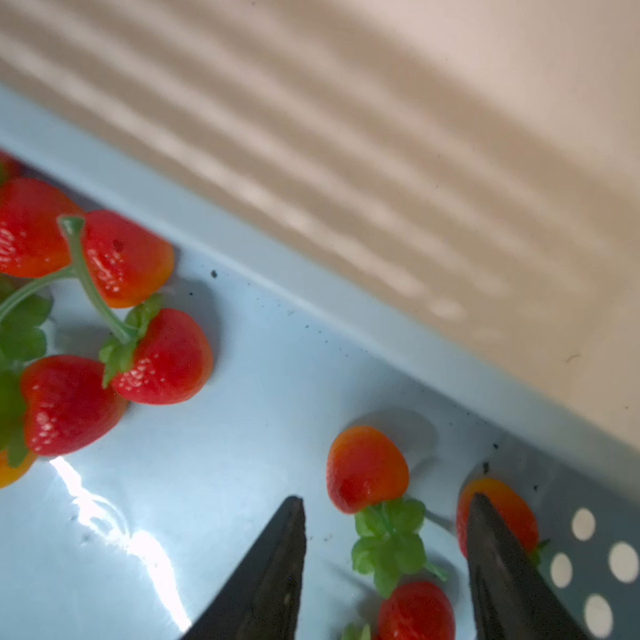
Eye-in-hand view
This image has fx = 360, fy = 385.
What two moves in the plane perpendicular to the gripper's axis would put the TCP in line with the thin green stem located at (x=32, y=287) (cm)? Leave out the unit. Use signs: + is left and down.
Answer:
(+11.0, -4.5)
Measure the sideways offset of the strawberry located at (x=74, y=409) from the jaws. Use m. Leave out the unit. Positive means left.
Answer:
+0.094
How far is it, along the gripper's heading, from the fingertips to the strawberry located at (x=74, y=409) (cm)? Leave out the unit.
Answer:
2.4
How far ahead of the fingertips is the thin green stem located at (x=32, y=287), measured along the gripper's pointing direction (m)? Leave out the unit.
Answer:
0.042
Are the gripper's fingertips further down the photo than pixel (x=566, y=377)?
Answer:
yes
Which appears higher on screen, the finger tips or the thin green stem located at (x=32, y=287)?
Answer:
the thin green stem located at (x=32, y=287)
